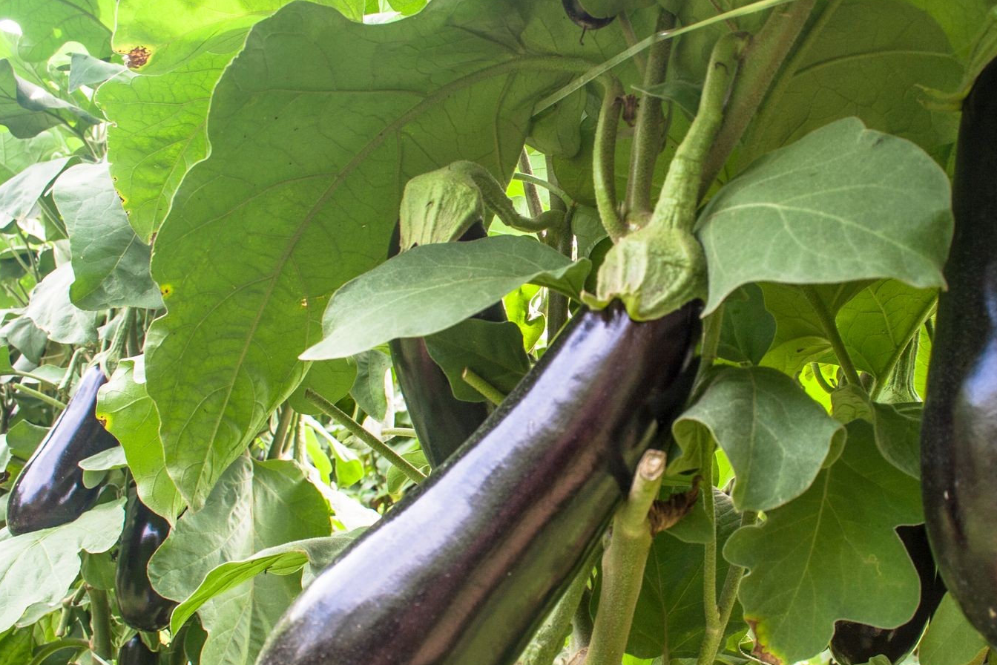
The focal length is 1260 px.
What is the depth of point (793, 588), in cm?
41.2
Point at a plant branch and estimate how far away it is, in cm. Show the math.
Position in the image: (648, 123)
Edge pixels: (636, 220), (664, 10)
Size in pixels = sqrt((664 - 636)^2 + (220 - 10)^2) = 212 px
Physical size ≈ 7.2 cm
Distance = focal length * physical size / size in pixels = 1260 * 7.2 / 212 = 42.8 cm
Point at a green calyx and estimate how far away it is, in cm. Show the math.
Position in the image: (671, 225)
Edge pixels: (634, 317), (736, 35)
Size in pixels = sqrt((736 - 634)^2 + (317 - 35)^2) = 300 px
Physical size ≈ 8.7 cm
Distance = focal length * physical size / size in pixels = 1260 * 8.7 / 300 = 36.5 cm
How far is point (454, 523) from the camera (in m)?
0.347
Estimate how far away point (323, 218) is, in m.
0.471
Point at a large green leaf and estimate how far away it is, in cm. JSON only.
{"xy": [322, 191], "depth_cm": 46.6}
